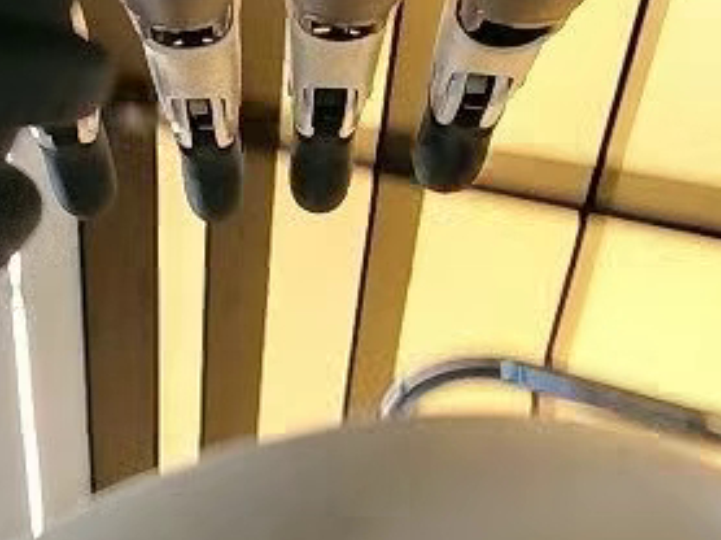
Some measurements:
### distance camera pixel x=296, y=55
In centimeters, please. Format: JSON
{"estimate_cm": 16.5}

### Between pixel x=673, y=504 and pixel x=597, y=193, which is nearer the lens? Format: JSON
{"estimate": "pixel x=673, y=504"}

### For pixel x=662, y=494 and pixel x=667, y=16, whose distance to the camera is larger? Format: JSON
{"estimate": "pixel x=667, y=16"}

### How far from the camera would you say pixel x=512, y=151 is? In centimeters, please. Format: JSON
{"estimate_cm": 84.1}

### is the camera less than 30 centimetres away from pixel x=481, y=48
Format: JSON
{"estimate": true}

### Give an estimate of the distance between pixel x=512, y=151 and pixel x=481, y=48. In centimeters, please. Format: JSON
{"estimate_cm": 71.4}

